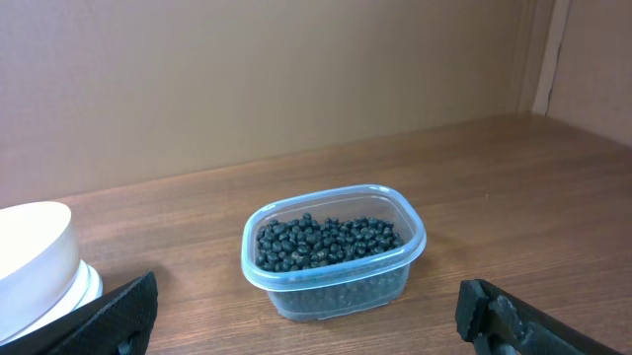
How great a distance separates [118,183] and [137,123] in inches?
5.29

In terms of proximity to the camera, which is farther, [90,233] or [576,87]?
[576,87]

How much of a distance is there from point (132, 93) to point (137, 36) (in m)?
0.09

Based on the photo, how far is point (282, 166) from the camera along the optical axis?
0.59m

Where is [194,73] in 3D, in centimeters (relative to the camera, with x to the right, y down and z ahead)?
(-20.2, -17.6, 54.2)

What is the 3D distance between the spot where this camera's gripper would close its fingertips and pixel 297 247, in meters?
0.20

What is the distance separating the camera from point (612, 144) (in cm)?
48.4

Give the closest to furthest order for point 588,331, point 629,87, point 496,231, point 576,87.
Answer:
point 588,331, point 496,231, point 629,87, point 576,87

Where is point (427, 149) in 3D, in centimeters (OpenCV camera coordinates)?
(20.1, -4.8, 56.2)

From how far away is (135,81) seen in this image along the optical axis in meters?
0.54

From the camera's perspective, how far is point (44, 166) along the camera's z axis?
0.58 meters

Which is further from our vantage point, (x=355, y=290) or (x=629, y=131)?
(x=629, y=131)

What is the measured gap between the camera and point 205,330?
297mm

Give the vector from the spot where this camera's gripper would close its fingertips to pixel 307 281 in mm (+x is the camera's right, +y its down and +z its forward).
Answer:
(-4, 44, 147)

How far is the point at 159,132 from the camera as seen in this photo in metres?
0.58

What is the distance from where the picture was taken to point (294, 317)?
0.934 feet

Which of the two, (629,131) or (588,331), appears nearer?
(588,331)

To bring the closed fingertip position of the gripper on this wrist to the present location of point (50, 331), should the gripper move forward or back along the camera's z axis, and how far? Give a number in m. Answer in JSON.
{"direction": "back", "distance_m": 0.033}

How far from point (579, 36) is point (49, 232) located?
81.9cm

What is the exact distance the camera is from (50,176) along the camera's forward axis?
0.59 metres

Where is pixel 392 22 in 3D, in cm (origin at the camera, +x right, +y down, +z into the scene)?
(13.6, -26.4, 54.3)

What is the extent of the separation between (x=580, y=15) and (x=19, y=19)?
88.7 centimetres

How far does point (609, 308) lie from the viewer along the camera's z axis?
0.852ft

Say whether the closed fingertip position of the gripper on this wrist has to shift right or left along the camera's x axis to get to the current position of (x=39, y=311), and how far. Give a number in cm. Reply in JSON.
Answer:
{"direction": "left", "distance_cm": 23.9}

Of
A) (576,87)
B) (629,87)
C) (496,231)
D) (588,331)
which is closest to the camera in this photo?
(588,331)

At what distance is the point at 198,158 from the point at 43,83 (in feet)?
0.88

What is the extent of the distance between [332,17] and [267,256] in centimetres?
42.4
